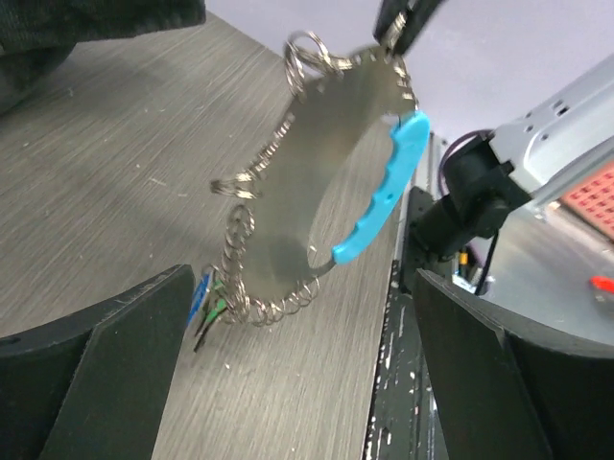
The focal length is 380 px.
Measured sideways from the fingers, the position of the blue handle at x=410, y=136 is 2.3 in right.
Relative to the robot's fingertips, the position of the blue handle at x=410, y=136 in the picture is higher.
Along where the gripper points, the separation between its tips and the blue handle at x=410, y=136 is 3.6 in.
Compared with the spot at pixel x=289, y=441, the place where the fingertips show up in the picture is higher.
